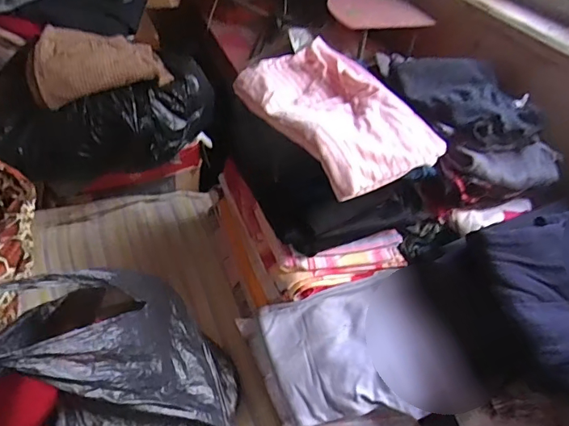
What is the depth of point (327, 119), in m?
0.789
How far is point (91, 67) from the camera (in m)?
1.012
